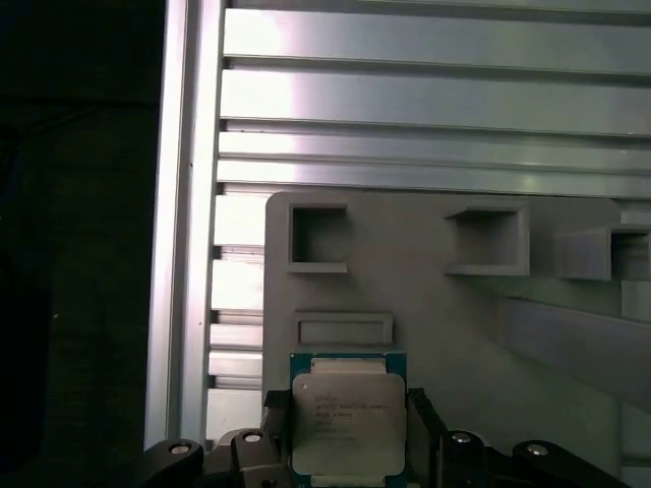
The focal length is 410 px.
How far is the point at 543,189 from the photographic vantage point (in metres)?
0.252

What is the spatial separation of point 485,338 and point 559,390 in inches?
2.21

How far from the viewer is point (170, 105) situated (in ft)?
0.826

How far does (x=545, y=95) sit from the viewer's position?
0.254 meters

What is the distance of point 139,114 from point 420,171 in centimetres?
106.5

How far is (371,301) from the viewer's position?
24.3cm

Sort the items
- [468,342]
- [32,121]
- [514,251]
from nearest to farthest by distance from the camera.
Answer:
[514,251] < [468,342] < [32,121]

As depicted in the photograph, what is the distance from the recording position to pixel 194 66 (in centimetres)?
25.6

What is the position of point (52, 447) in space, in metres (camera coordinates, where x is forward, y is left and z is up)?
(1.073, 0.728, -0.537)

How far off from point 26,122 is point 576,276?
1304mm

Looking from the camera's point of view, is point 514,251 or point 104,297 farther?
point 104,297

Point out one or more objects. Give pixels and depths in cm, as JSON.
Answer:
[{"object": "cpu", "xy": [348, 425], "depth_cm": 15.0}]

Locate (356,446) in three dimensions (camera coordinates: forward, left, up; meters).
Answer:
(0.150, -0.012, -0.074)

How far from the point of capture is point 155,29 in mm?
1093

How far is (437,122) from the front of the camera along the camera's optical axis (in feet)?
0.831

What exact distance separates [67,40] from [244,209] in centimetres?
119.3

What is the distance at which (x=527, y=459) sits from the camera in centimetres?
10.3

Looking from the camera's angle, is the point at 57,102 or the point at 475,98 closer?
the point at 475,98
